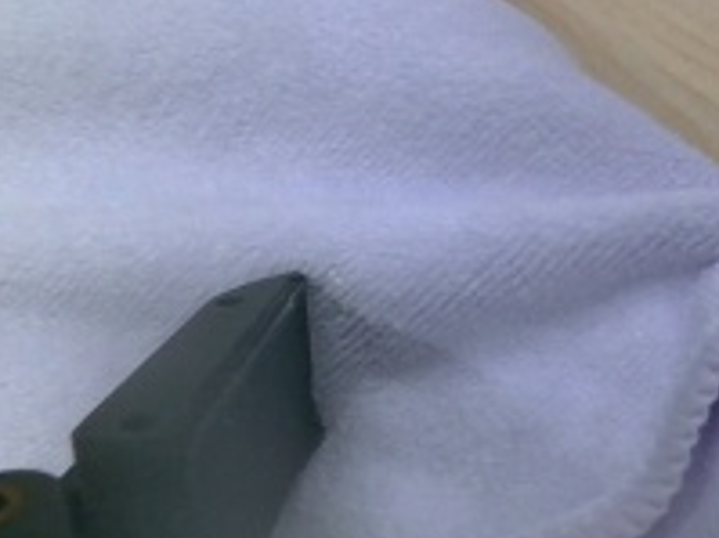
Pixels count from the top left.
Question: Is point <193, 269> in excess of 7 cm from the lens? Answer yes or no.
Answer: yes

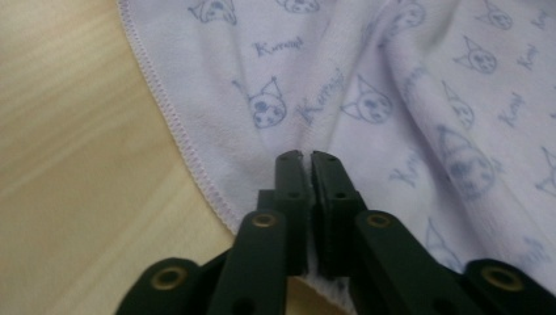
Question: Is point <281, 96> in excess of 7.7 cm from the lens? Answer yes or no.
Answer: yes

